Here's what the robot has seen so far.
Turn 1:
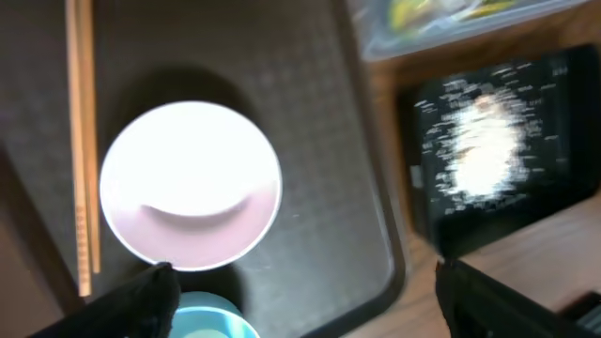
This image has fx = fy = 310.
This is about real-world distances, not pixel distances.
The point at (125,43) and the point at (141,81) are 0.029 m apart.
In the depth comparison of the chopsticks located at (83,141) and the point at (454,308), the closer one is the point at (454,308).
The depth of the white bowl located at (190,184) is 0.253 m.
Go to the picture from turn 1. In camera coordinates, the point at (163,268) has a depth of 0.091 m.
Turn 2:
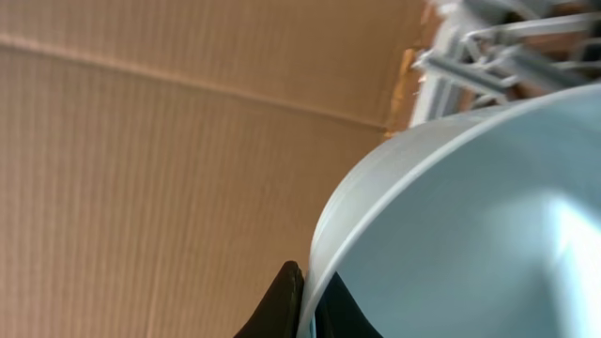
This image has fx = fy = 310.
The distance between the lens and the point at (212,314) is 0.334 m.
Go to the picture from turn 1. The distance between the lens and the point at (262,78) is 0.263 m.
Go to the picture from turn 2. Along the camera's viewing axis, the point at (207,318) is 0.333 m out.
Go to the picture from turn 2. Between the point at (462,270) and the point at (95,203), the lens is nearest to the point at (462,270).
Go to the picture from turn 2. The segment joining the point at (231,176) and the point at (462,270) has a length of 0.216 m.
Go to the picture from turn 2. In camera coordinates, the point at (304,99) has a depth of 0.298 m.
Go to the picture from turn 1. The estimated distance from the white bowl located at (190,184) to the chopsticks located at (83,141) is 0.082 m.
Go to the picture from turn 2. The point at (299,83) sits 0.291 m from the camera.
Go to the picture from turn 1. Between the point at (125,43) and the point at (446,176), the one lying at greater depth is the point at (446,176).
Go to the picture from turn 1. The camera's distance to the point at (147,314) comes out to 0.083 m.
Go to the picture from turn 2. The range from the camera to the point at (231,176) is 0.294 m.
